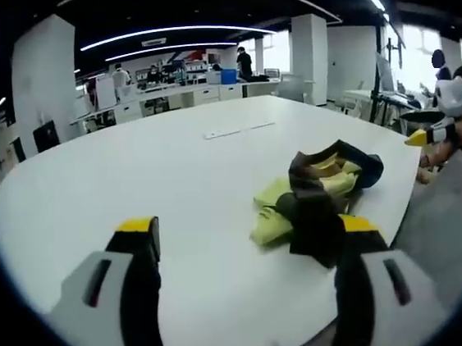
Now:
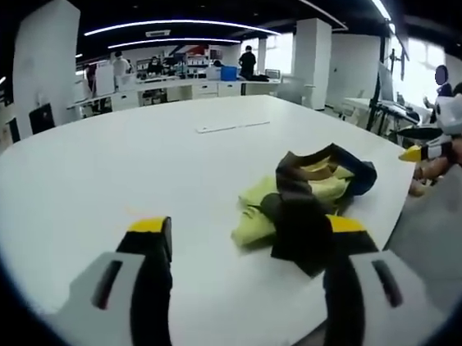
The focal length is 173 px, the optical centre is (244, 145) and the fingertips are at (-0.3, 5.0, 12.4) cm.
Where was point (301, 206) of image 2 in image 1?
[314, 203]
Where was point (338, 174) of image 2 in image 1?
[346, 169]
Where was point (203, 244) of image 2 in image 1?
[223, 247]
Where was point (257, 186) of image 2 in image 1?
[271, 187]
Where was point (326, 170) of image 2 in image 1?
[334, 167]
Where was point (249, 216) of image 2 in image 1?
[265, 217]
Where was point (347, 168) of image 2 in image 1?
[354, 162]
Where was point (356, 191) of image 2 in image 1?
[365, 184]
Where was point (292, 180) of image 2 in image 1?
[304, 179]
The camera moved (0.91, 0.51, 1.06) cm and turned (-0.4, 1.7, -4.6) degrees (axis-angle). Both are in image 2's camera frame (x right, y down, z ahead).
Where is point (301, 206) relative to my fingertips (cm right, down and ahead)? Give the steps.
Same point in image 1: (314, 203)
Lens distortion: too large to triangulate
Depth ≈ 16.6 cm
Right of the camera ≈ 5.9 cm
Down from the camera ≈ 6.4 cm
From the fingertips = (right, down, depth) - fingertips = (5.9, 6.4, 16.6) - (-0.3, 5.0, 12.4) = (6.2, 1.4, 4.2) cm
Between the fingers? no
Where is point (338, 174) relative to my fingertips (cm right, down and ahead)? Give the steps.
Same point in image 1: (346, 169)
Lens distortion: too large to triangulate
Depth ≈ 27.0 cm
Right of the camera ≈ 16.5 cm
Down from the camera ≈ 5.0 cm
From the fingertips = (right, down, depth) - fingertips = (16.5, 5.0, 27.0) - (-0.3, 5.0, 12.4) = (16.8, 0.0, 14.6) cm
Between the fingers? no
